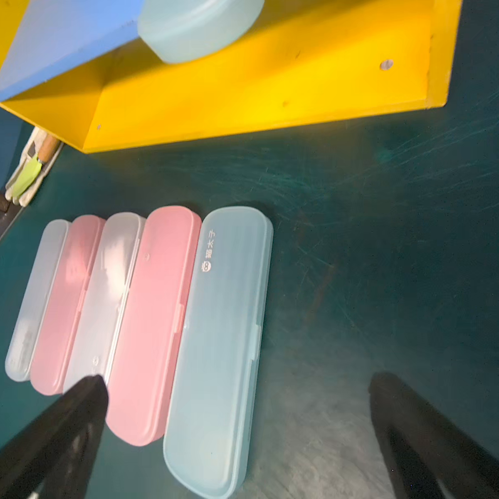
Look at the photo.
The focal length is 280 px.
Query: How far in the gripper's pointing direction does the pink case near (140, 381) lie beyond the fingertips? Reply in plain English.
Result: To be level with the pink case near (140, 381), the gripper must still advance 0.121 m.
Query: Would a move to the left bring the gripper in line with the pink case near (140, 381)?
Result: Yes
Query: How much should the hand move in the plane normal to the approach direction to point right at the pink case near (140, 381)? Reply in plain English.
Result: The alignment correction needed for the pink case near (140, 381) in the gripper frame is 0.090 m left and 0.154 m down.
